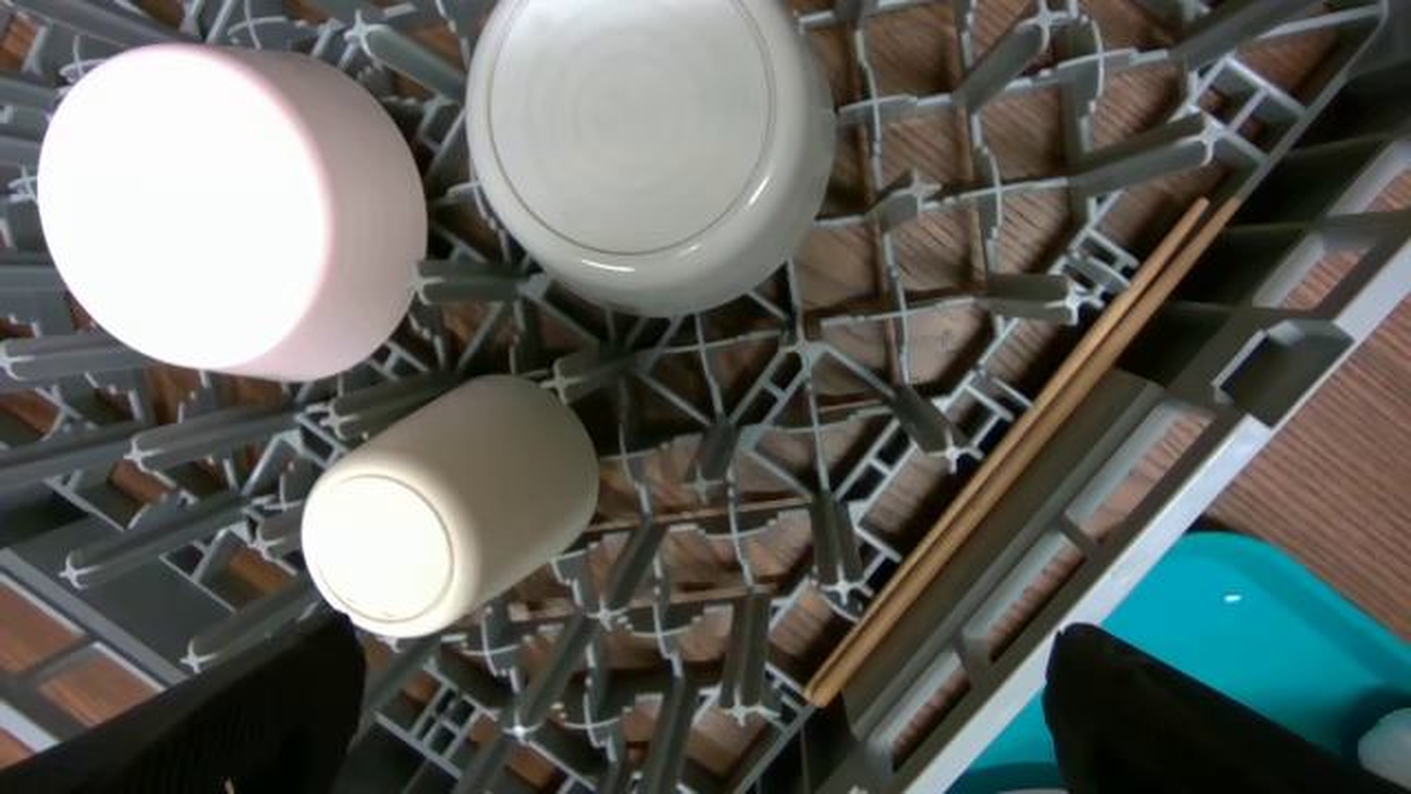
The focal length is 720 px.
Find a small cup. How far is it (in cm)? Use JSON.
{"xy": [457, 499], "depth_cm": 20.2}
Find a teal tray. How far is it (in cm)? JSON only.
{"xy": [1231, 614], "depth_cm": 29.4}
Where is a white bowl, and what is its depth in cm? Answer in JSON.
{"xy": [649, 102], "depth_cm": 19.8}
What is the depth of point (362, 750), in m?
0.332
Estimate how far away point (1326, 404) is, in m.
0.281
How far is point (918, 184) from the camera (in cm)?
22.6
